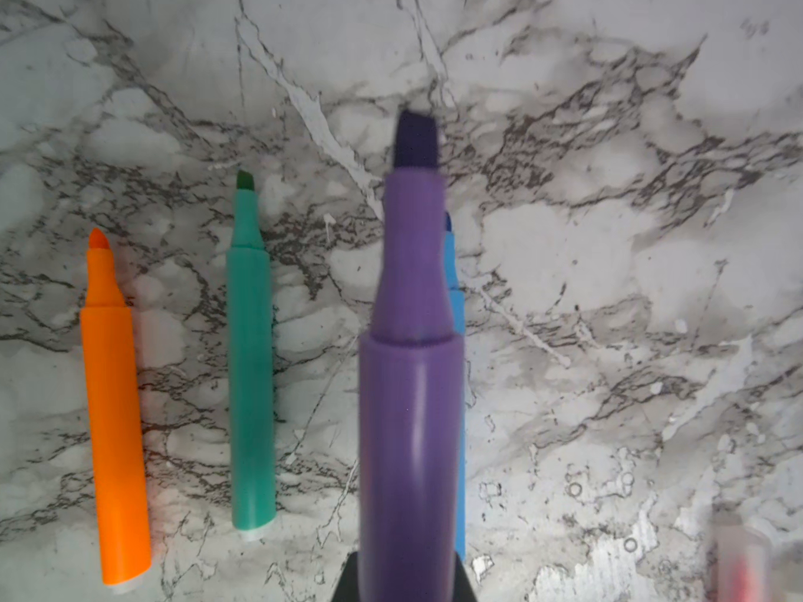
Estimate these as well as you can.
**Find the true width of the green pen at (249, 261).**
~0.015 m

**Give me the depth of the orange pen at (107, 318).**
~0.139 m

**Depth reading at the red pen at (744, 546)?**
~0.146 m

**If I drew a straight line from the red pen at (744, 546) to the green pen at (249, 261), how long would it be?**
~0.205 m

